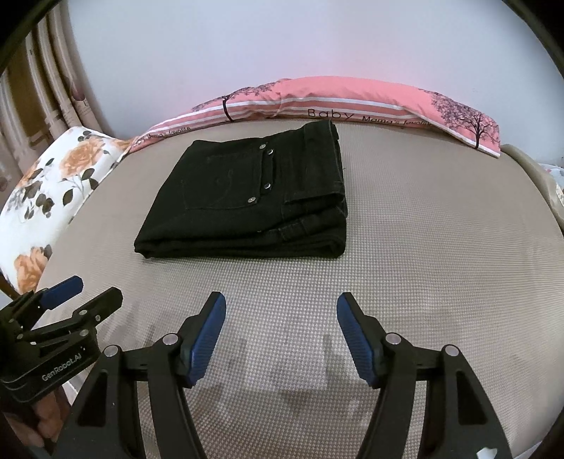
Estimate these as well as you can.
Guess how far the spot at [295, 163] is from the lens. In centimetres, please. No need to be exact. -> 24cm
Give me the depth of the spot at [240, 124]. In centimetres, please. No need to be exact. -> 44cm
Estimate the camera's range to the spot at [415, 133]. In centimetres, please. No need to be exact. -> 35cm
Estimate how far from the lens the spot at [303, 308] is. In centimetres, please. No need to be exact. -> 19cm
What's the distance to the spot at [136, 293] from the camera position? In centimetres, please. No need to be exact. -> 21cm
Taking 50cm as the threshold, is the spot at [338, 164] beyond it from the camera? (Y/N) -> N
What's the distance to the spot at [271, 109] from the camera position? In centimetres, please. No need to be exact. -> 41cm
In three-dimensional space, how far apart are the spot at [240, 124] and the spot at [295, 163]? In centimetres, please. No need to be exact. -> 28cm
